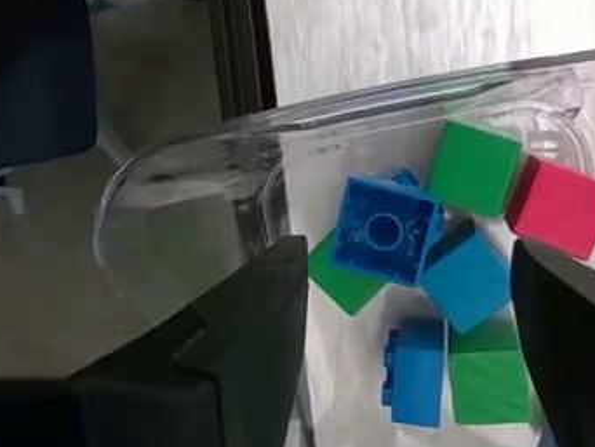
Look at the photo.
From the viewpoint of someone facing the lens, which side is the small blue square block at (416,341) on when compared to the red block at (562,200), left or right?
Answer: right
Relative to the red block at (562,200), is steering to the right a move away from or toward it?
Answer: toward
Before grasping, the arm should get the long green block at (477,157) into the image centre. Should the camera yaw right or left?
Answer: right
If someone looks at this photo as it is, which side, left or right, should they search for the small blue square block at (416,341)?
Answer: right
